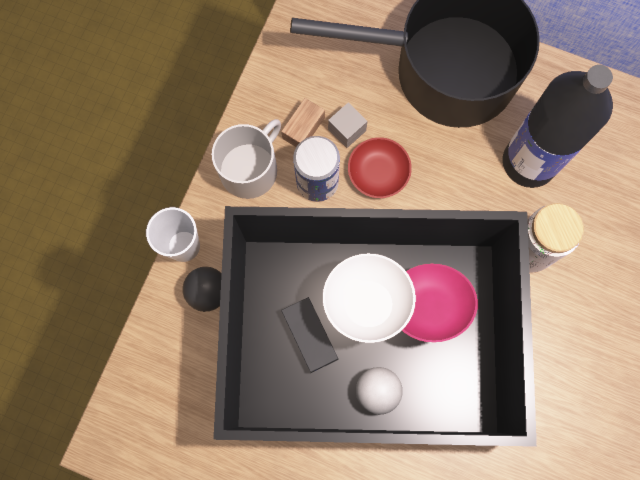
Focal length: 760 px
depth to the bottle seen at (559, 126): 0.958 m
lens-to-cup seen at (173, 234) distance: 1.164 m
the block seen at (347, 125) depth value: 1.164 m
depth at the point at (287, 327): 1.137 m
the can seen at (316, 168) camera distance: 1.066 m
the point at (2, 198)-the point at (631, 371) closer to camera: the point at (631, 371)
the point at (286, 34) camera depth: 1.245 m
